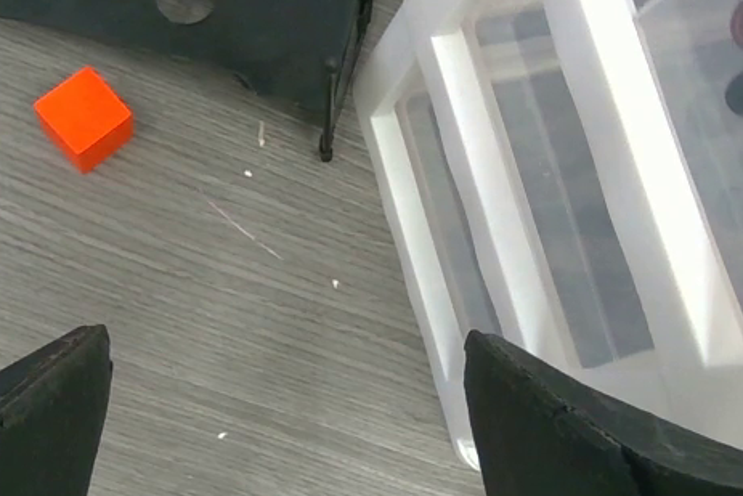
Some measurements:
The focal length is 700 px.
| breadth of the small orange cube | 0.027 meters |
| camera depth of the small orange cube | 0.244 meters |
